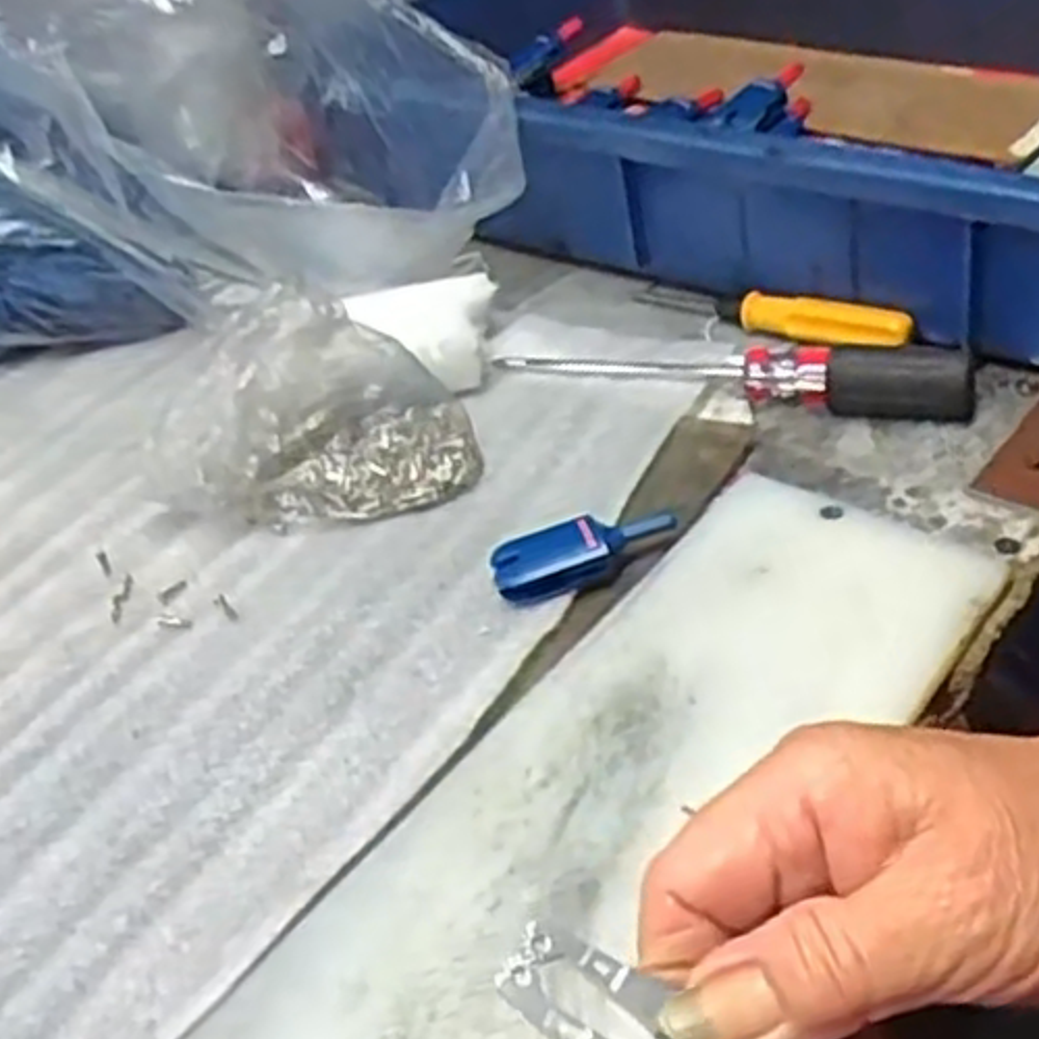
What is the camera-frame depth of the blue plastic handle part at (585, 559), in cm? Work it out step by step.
Edges: (491, 578), (681, 522)
True size across the line of sight ~ 6.2 cm
Size in the image = sqrt((681 - 491)**2 + (578 - 522)**2) = 198 px
Focal length ~ 1250 px
Depth = focal length * true size / size in the image = 1250 * 6.2 / 198 = 39.1 cm
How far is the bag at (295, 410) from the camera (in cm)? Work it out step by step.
Edges: (148, 457), (482, 457)
True size across the line of sight ~ 11.3 cm
Size in the image = 482 - 148 = 334 px
Depth = focal length * true size / size in the image = 1250 * 11.3 / 334 = 42.3 cm
